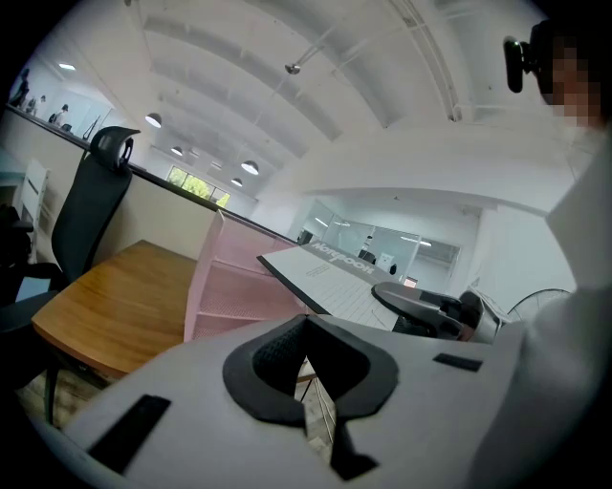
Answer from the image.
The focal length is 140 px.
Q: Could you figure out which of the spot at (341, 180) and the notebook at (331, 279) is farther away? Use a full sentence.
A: Of the pair the spot at (341, 180) and the notebook at (331, 279), the one farther out is the spot at (341, 180).
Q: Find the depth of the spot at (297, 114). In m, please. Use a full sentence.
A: The spot at (297, 114) appears at a camera distance of 2.56 metres.
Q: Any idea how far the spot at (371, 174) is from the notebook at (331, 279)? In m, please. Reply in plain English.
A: Straight-line distance, the spot at (371, 174) to the notebook at (331, 279): 2.26 metres.
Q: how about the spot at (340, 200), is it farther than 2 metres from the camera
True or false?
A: true
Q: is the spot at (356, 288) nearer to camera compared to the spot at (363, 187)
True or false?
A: true
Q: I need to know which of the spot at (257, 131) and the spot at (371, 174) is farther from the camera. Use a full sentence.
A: Between the spot at (257, 131) and the spot at (371, 174), the object deeper in the scene is the spot at (257, 131).
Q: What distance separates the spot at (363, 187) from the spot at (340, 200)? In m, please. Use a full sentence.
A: The distance separating the spot at (363, 187) and the spot at (340, 200) is roughly 2.19 metres.
